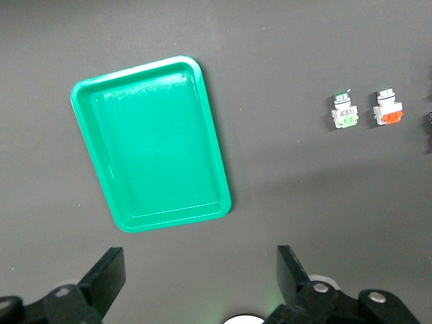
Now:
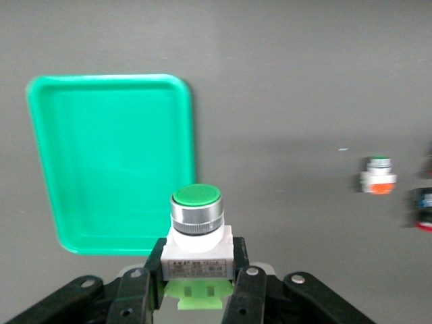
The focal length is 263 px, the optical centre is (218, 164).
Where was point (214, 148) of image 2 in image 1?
[231, 114]
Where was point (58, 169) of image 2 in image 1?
[103, 159]
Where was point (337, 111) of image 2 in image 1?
[335, 55]
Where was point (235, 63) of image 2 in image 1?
[235, 34]
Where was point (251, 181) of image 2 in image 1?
[270, 137]
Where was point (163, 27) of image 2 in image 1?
[168, 17]
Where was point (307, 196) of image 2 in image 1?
[325, 141]
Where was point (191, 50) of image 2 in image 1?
[195, 32]
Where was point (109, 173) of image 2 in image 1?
[146, 156]
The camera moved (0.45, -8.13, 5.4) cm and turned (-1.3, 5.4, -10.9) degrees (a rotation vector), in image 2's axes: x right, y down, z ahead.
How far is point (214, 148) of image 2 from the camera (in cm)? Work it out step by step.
In image 1: (231, 114)
Lens distortion: small
Corrected for the turn = (231, 114) rotated by (1.3, -5.4, 10.9) degrees = (216, 109)
Shift in y = 109 - 148 = -39 px
Pixels from centre = 109 - 164 = -55 px
Depth = (focal length * move down - pixels from centre * move ahead) / shift = (263 * (-8.13) - (-55) * 5.4) / (-39) = (-2138.19 - (-297)) / (-39) = -1841.19 / (-39) = 47.2 cm
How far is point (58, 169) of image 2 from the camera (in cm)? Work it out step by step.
In image 1: (103, 159)
Lens distortion: small
Corrected for the turn = (103, 159) rotated by (1.3, -5.4, 10.9) degrees = (76, 128)
Shift in y = 128 - 169 = -41 px
Pixels from centre = 128 - 164 = -36 px
Depth = (focal length * move down - pixels from centre * move ahead) / shift = (263 * (-8.13) - (-36) * 5.4) / (-41) = (-2138.19 - (-194.4)) / (-41) = -1943.79 / (-41) = 47.4 cm
